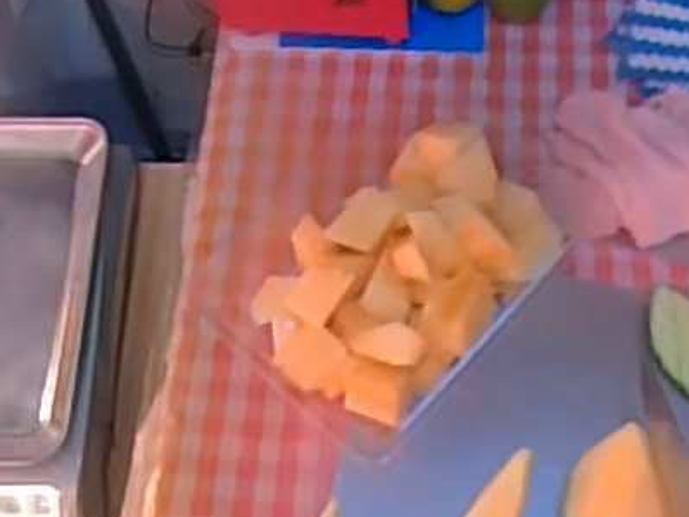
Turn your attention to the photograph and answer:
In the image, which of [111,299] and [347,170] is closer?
[347,170]

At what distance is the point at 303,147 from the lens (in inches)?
28.49

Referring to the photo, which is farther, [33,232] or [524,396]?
[33,232]

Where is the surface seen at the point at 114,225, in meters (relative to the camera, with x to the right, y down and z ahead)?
(-0.160, -0.023, 0.800)

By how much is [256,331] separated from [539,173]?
199 millimetres

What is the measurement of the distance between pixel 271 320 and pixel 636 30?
1.008ft

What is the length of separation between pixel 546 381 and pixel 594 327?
0.141 feet

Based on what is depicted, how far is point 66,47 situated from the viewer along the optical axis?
0.932 m

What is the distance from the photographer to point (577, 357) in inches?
25.98

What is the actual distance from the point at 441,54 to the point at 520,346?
20.5 cm

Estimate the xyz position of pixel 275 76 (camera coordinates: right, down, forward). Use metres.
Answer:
(-0.045, -0.118, 0.742)

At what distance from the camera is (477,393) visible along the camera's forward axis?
0.658 metres

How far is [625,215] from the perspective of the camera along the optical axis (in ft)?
2.177

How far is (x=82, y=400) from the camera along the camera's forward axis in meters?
0.730

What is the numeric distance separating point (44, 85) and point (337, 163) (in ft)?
1.159

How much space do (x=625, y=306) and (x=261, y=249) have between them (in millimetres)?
218

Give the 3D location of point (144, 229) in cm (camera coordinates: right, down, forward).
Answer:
(-15.4, -2.3, 88.8)

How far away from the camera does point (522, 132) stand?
71.7 centimetres

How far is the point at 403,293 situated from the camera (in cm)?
64.0

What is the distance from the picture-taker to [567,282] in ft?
2.224
